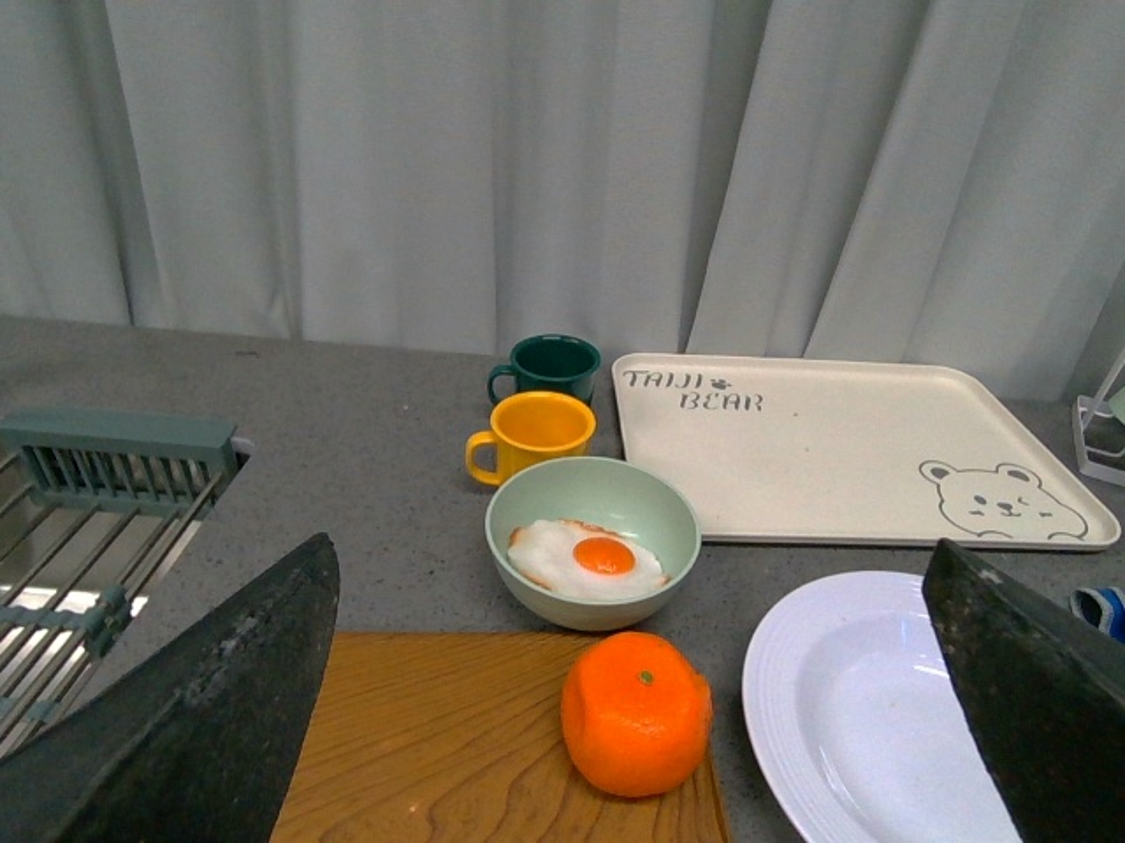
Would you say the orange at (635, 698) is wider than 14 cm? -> Nope
